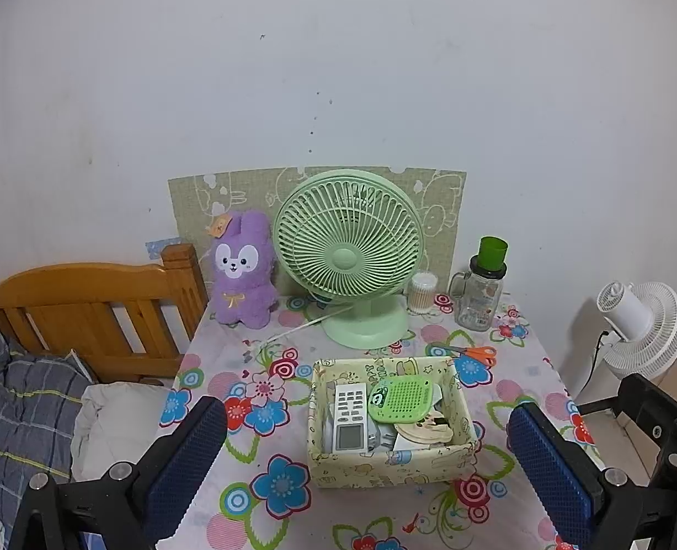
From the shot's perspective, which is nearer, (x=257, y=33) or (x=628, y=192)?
(x=257, y=33)

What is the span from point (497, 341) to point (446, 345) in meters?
0.111

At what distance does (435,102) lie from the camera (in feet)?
1.787

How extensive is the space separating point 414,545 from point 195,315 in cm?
64.2

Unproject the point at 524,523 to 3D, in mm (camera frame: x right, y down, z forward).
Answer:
(237, 321, 302)

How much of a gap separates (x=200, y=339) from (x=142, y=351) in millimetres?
357

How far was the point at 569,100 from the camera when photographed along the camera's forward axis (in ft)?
1.684

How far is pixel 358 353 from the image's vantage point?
1.966ft

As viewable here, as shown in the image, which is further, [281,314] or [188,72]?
[281,314]

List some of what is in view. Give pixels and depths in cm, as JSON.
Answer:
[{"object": "wooden bed headboard", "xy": [86, 311], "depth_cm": 73.7}, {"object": "pale green plastic desk fan", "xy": [348, 259], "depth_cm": 46.2}, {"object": "purple plush rabbit", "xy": [243, 270], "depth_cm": 62.0}, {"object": "flowered cloth", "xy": [307, 535], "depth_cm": 32.3}, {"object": "white fan", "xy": [643, 328], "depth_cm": 58.1}]

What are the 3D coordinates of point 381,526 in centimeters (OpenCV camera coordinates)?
(4.7, 30.6, 33.1)

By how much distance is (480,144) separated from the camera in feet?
1.919

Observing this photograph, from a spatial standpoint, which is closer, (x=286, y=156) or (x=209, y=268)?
(x=286, y=156)

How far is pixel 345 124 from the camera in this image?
0.572 metres

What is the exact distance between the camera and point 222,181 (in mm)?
621

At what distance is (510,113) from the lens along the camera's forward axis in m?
0.546

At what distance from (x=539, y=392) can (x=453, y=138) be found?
1.616ft

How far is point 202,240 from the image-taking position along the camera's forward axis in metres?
0.686
